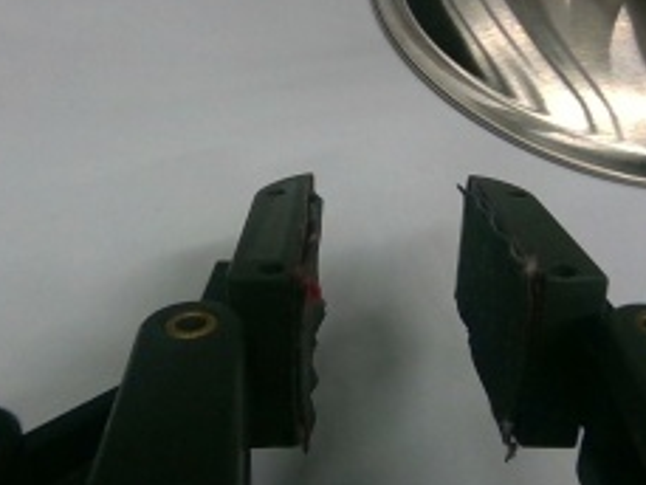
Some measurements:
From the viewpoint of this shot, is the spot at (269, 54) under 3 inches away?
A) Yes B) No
B
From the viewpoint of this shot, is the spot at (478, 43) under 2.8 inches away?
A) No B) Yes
A
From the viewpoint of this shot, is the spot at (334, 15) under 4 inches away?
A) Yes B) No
B
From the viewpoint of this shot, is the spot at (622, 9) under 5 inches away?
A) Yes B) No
B
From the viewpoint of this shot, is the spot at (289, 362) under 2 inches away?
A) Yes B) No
B
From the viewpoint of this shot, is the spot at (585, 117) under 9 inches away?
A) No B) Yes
B
